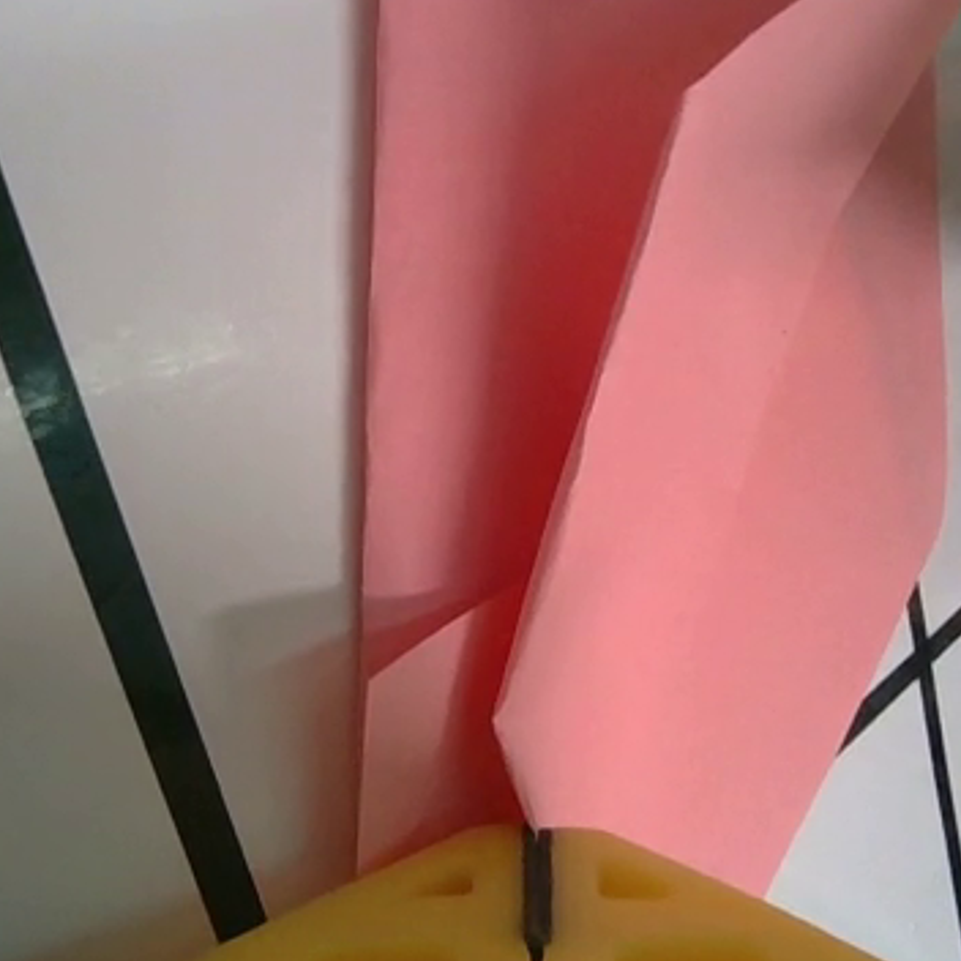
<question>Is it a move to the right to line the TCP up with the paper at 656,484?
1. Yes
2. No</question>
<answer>1</answer>
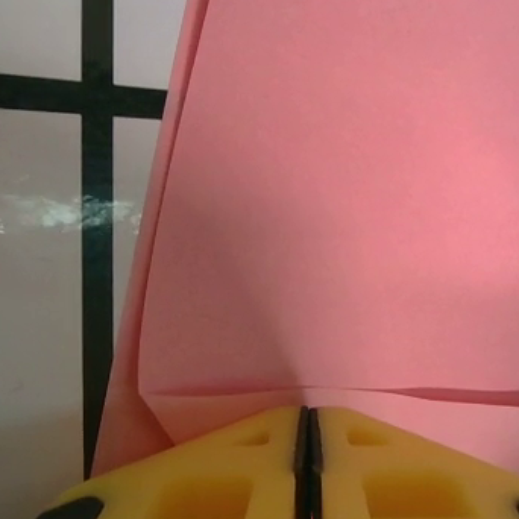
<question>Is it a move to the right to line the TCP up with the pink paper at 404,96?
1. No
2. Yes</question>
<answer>2</answer>
